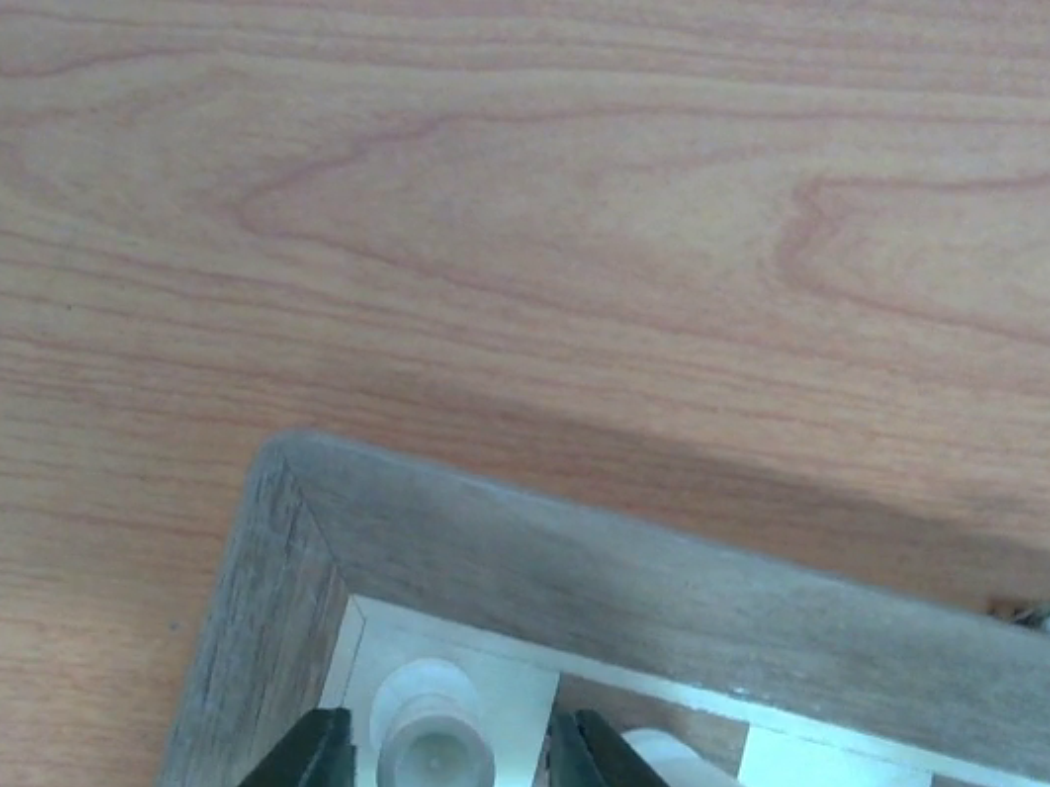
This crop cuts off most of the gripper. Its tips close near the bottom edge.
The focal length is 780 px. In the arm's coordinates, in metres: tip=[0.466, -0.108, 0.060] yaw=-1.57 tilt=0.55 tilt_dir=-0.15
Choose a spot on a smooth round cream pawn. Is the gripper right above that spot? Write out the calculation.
Smooth round cream pawn: pixel (437, 770)
Spot straight below the gripper: (453, 759)
Error right in the picture ≈ -0.002 m
Error up in the picture ≈ 0.002 m
Picture right, in the arm's axes = (cos(yaw), sin(yaw)) = (cos(-1.57), sin(-1.57)) = (0.001, -1.000)
Picture up, in the arm's axes = (-sin(yaw), cos(yaw)) = (1.000, 0.001)
Move = error right × picture right + error up × picture up = -0.002 × (0.001, -1.000) + 0.002 × (1.000, 0.001) = (0.002, 0.002) m
New position = tip + move = (0.466, -0.108) + (0.002, 0.002) = (0.468, -0.106) m
Length of the move = √(0.002² + 0.002²) = 0.003 m
Lined up (within 0.02 m)? 0.003 < 0.02, so yes
